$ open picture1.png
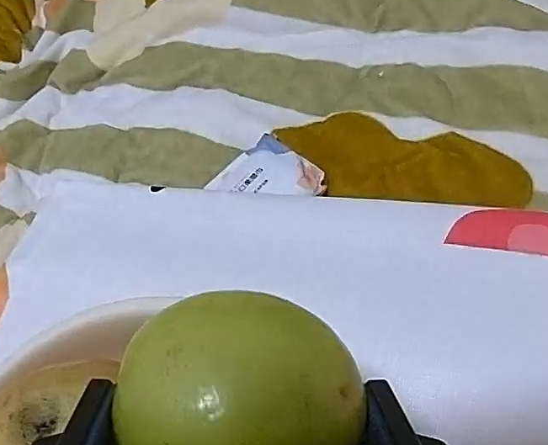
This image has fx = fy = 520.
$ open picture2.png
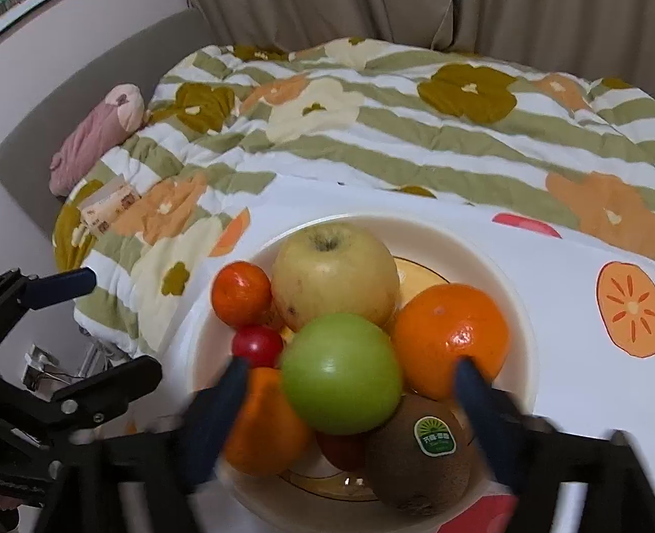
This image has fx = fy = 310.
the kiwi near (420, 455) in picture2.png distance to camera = 105 mm
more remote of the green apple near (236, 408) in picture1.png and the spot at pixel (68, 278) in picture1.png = The spot at pixel (68, 278) in picture1.png
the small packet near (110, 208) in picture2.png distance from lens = 606 mm
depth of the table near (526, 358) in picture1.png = 156 mm
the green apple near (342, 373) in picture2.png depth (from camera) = 112 mm
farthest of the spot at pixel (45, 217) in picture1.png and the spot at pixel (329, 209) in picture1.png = The spot at pixel (45, 217) in picture1.png
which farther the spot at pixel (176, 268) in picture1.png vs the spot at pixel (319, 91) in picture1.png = The spot at pixel (319, 91) in picture1.png
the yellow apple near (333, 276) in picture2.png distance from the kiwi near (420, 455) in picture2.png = 90 mm
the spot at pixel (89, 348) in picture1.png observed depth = 177 mm
